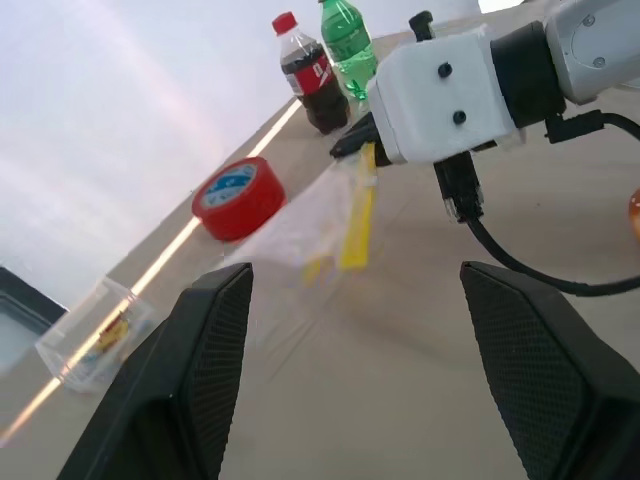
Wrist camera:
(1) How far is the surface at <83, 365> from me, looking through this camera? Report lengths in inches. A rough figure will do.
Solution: 17
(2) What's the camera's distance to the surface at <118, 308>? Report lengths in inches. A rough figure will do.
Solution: 19
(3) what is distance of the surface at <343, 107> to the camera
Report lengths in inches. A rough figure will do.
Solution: 23
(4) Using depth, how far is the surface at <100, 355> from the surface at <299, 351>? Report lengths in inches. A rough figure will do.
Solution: 10
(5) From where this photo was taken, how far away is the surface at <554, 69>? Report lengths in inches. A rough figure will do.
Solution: 7
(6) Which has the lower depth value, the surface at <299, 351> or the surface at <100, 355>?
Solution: surface at <299, 351>
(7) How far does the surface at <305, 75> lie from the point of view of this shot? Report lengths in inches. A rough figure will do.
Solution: 21
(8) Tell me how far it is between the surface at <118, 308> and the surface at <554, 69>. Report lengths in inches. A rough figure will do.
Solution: 19
